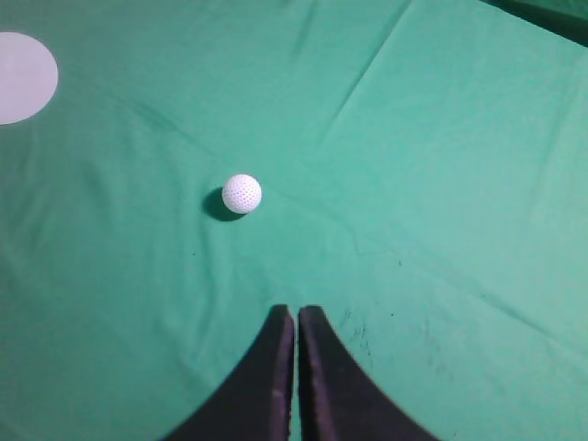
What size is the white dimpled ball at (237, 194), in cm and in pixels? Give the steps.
True size ≈ 3.9 cm
Endpoints: (222, 194), (261, 194)
Apparent size = 261 - 222 = 39 px
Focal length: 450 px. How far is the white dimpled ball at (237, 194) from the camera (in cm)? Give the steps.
Distance from the camera = focal length × true size / apparent size = 450 × 3.9 / 39 = 45.0 cm
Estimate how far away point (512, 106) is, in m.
0.54
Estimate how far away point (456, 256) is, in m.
0.47
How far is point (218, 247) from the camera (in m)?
0.47
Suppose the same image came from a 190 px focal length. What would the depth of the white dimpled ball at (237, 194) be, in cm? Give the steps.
Distance from the camera = focal length × true size / apparent size = 190 × 3.9 / 39 = 19.0 cm
